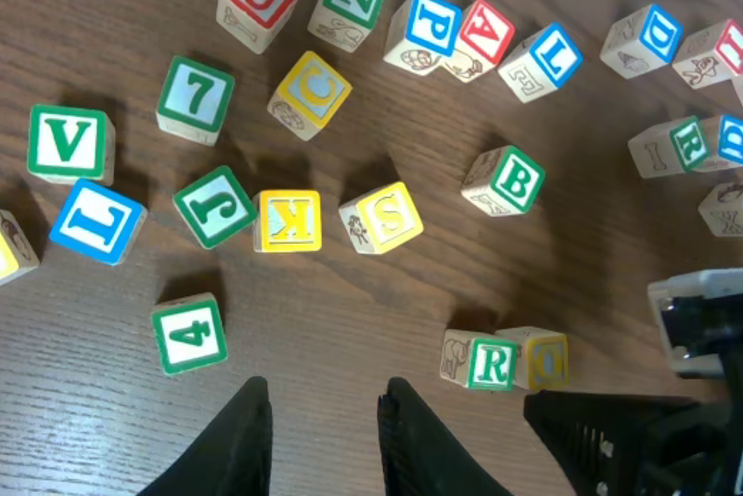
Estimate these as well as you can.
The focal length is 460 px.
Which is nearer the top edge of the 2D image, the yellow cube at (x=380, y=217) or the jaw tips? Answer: The yellow cube at (x=380, y=217) is nearer the top of the 2D image than the jaw tips.
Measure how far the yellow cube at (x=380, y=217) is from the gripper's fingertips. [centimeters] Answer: I estimate 15.6 cm.
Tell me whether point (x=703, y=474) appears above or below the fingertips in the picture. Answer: In the picture, point (x=703, y=474) is below the fingertips.
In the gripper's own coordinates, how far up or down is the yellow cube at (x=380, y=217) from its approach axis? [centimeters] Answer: It's 2.3 cm down in the gripper's frame.
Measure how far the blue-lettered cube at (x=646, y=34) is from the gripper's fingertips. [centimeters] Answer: I estimate 33.4 cm.
